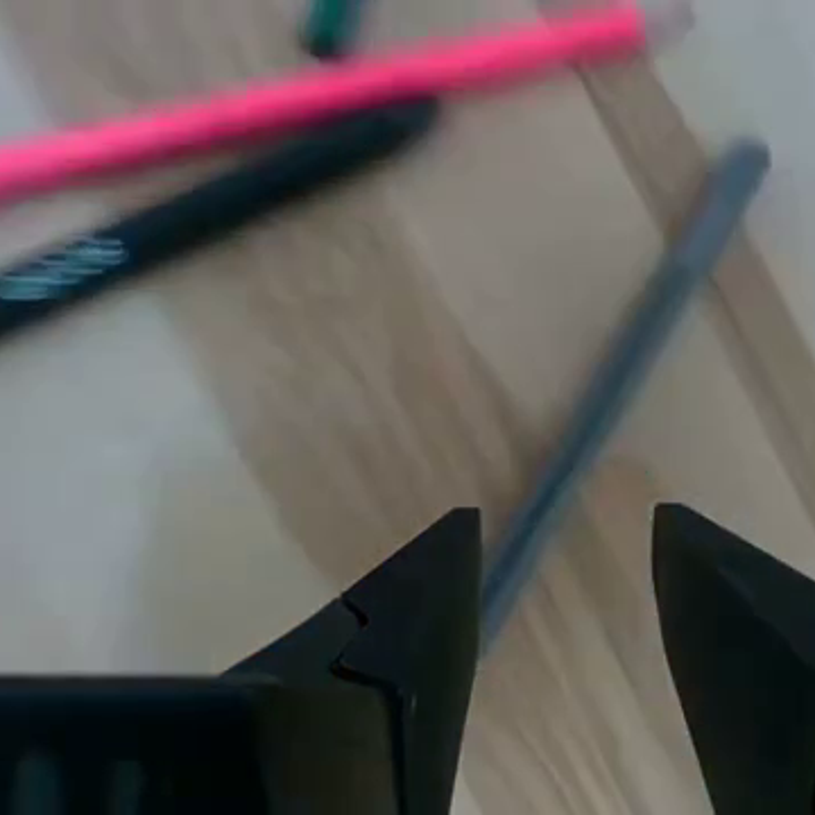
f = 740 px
If the picture were rotated 90 degrees clockwise, would the black pen at pixel (73,286) appear below or above the grey pencil at pixel (637,361)?

Above.

If I poke the right side of the grey pencil at pixel (637,361), as seen in the image, does it move closer to the black pen at pixel (73,286)?

Yes.

